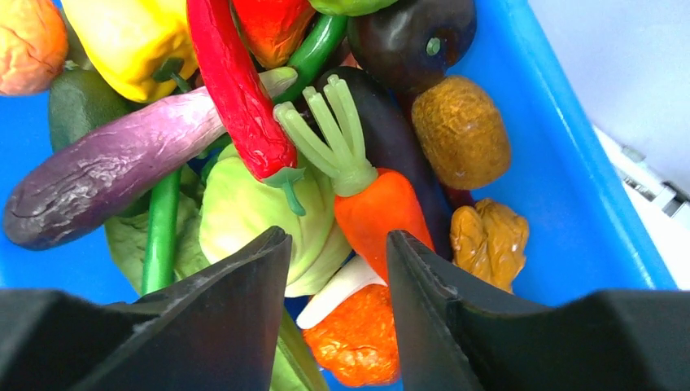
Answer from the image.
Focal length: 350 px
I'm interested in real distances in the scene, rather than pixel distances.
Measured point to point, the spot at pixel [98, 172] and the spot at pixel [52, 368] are 18 centimeters apart.
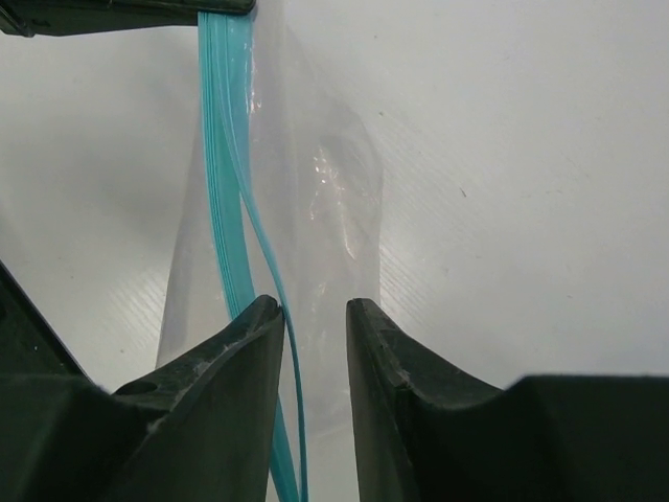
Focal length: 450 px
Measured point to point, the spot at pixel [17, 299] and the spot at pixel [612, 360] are 44 centimeters apart.
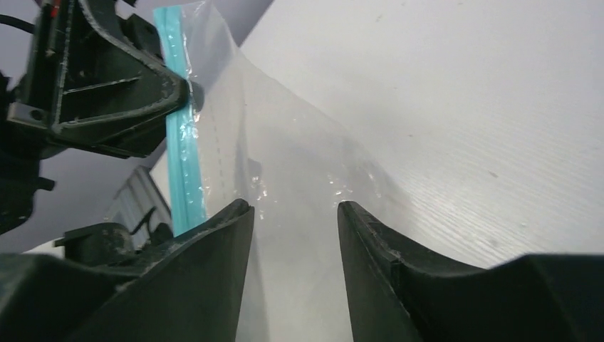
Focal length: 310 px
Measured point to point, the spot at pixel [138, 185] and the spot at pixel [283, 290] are 42 centimeters apart.
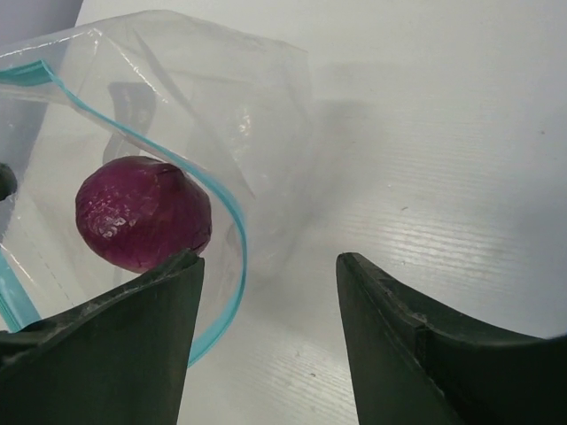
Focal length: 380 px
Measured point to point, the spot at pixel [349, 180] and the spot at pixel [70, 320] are 30 centimeters apart.
